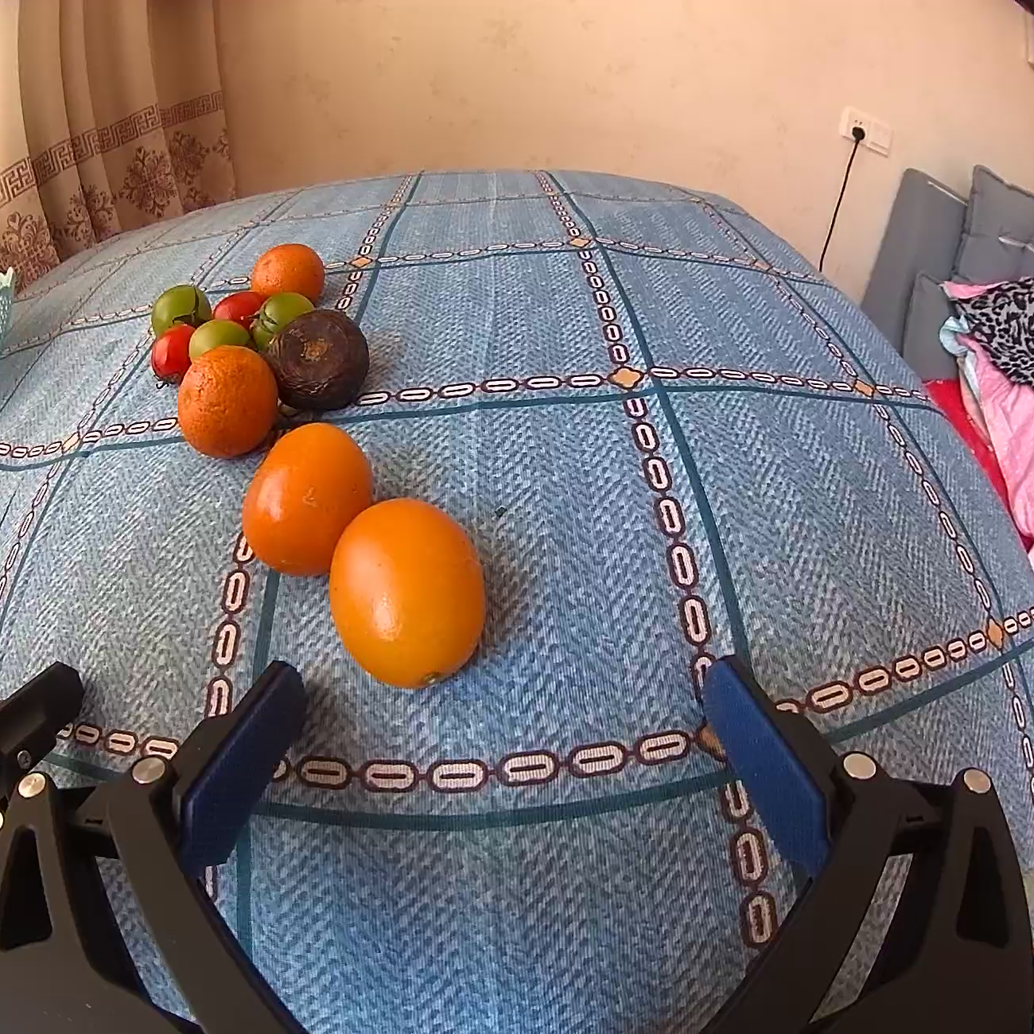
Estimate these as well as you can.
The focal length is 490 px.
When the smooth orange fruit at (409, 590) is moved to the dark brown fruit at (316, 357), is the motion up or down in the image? up
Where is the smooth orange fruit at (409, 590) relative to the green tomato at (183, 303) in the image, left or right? right
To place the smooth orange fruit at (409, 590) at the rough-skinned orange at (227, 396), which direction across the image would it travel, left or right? left
